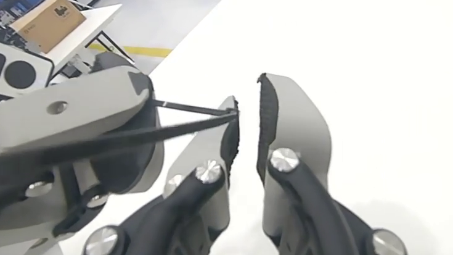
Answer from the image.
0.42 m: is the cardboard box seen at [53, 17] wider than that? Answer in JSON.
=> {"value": false}
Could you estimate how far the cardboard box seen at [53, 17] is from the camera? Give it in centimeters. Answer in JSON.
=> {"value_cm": 141.4}
